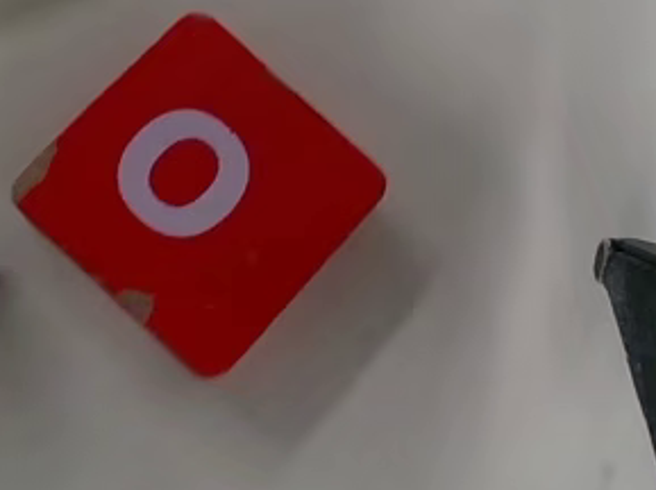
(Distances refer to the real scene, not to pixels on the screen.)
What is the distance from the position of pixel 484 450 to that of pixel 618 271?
0.03 metres

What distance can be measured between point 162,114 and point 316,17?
29 millimetres

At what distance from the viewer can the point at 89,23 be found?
0.11 metres

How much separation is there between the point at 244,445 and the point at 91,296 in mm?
25

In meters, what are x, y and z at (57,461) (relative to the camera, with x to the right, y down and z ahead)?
(-0.031, 0.025, 0.101)

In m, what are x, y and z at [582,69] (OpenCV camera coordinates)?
(0.034, -0.024, 0.122)

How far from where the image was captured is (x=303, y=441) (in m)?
0.11

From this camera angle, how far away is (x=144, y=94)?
97 millimetres

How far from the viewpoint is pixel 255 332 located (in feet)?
0.31

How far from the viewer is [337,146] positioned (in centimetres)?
10.1

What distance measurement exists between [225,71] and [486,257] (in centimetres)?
4.1

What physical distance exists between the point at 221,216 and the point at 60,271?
2.2 centimetres

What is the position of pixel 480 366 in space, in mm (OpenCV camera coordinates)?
(18, 15, 114)

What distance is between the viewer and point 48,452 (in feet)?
0.33

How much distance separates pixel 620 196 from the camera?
121 millimetres

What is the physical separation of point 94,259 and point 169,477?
0.093 ft

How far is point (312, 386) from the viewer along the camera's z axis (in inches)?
4.30

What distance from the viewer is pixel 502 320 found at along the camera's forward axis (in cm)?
11.5
